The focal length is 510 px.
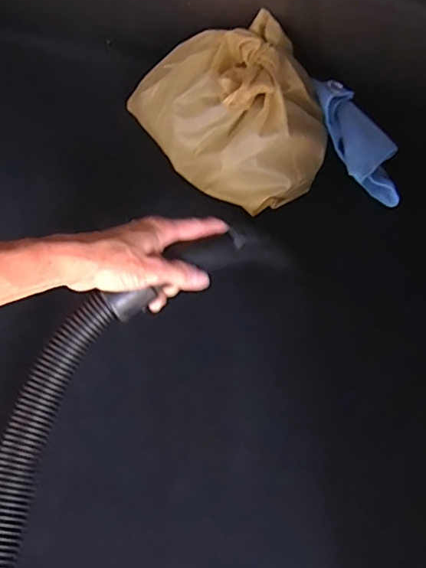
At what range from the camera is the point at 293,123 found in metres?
0.61

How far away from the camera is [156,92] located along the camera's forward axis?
66.3 centimetres

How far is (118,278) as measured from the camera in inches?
17.42

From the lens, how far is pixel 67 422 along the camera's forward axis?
1.636ft

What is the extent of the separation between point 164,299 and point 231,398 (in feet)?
0.45

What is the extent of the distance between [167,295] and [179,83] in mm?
301

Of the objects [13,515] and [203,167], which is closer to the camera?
[13,515]

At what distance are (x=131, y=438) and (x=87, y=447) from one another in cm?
4.3

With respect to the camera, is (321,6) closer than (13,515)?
No

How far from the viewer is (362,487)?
51.2 cm

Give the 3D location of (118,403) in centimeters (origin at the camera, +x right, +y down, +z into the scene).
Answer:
(-9.7, 12.1, 52.0)

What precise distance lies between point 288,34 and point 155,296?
0.41m

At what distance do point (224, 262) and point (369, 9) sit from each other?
1.208 feet

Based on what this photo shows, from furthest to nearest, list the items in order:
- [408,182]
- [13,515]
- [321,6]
[408,182] → [321,6] → [13,515]

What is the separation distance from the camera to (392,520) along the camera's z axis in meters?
0.49

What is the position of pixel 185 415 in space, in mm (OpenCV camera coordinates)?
(-28, 136, 529)

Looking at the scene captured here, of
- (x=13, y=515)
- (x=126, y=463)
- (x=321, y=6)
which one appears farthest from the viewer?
(x=321, y=6)

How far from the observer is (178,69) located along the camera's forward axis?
2.124ft

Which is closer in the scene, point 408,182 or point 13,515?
point 13,515

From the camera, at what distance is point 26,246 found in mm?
404

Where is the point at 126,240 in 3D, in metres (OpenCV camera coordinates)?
(-0.075, -0.038, 0.442)

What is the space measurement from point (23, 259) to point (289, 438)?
324 mm

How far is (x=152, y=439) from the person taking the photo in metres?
0.51
